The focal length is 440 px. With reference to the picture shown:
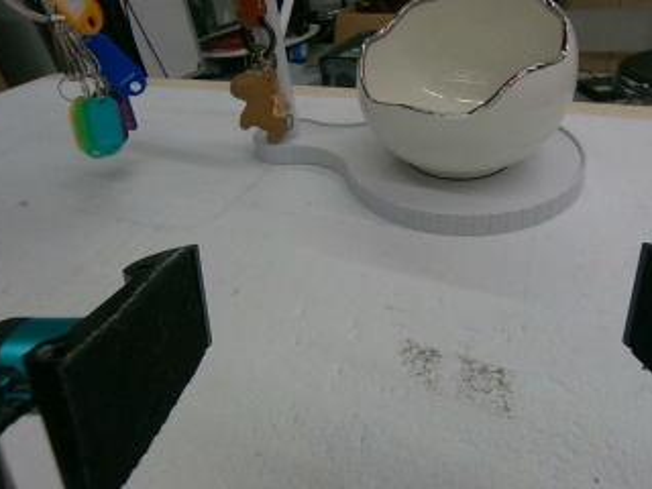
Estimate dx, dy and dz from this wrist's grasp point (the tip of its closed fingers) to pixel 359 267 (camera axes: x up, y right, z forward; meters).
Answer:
(-0.007, 0.000, 0.139)

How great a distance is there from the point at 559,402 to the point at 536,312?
4.8 centimetres

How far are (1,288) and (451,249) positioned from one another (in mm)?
267

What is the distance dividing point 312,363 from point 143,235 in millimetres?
164

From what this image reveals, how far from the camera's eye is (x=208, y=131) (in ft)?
1.411

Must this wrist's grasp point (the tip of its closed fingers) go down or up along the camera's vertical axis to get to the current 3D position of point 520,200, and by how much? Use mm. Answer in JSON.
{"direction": "up", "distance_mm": 33}

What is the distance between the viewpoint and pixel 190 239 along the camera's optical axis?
29.3 cm

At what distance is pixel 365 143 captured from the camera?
0.337 metres

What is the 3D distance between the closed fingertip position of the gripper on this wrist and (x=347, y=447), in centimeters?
9.4

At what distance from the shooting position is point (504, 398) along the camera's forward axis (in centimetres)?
17.5

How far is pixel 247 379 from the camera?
7.93 inches

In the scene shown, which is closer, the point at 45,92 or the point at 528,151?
the point at 528,151

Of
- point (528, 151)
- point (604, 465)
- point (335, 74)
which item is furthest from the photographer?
point (335, 74)

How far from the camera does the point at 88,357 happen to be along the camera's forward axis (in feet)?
0.196

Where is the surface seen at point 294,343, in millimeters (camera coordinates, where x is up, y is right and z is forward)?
(-47, -15, 214)

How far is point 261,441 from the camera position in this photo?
0.178 m

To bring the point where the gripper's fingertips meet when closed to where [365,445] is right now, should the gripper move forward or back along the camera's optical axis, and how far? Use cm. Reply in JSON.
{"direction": "forward", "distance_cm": 5.9}

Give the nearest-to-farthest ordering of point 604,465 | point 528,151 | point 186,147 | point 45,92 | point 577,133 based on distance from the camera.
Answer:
point 604,465 < point 528,151 < point 577,133 < point 186,147 < point 45,92

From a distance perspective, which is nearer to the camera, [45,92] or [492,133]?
[492,133]

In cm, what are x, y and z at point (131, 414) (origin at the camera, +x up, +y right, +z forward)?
(-2.5, -2.8, 6.8)

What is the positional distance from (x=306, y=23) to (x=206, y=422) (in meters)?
2.761

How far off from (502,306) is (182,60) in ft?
7.499

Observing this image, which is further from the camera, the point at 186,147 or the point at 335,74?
the point at 335,74

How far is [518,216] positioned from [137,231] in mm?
246

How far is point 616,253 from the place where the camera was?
229 millimetres

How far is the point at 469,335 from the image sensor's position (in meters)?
0.203

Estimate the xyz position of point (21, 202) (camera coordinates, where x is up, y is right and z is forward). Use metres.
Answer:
(0.032, -0.233, 0.363)
